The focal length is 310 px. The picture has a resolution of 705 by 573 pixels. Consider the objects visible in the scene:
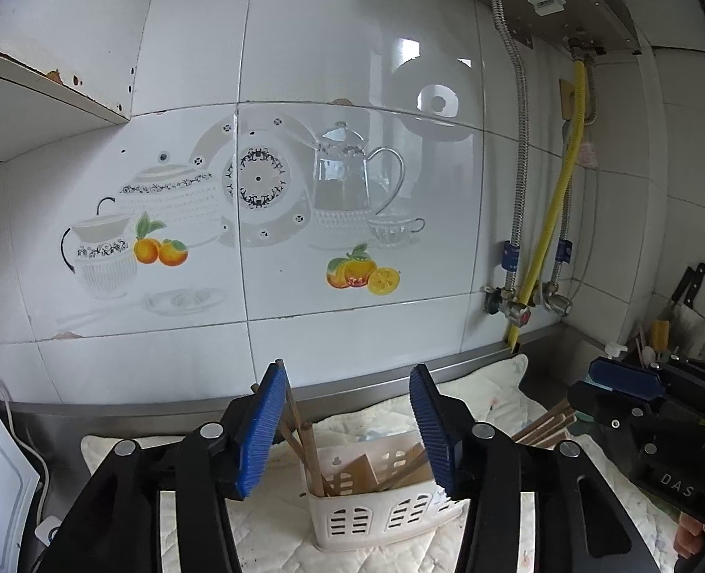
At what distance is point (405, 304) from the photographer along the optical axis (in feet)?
1.38

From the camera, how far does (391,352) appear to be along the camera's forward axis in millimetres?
441

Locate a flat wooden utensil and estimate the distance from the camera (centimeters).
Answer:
(362, 472), 27.1 centimeters

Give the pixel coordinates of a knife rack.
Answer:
[692, 310]

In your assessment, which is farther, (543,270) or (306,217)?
(543,270)

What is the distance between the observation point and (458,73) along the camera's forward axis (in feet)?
1.10

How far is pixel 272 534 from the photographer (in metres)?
0.27

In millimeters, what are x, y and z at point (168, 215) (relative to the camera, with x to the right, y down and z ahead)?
(-196, -77, 280)

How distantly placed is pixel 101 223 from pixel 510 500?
1.285ft

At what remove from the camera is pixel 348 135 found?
0.32m

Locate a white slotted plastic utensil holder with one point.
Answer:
[374, 513]

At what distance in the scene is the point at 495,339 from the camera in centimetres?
52.2

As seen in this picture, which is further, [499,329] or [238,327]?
[499,329]

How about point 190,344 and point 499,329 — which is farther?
point 499,329

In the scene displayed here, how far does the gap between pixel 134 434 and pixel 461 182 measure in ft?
1.91

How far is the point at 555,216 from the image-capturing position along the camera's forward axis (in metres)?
0.40

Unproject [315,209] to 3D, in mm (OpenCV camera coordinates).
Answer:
(-42, -87, 337)

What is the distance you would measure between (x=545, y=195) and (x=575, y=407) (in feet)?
1.49

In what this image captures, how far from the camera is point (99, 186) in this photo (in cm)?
23.7

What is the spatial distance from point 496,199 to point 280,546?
1.838 feet
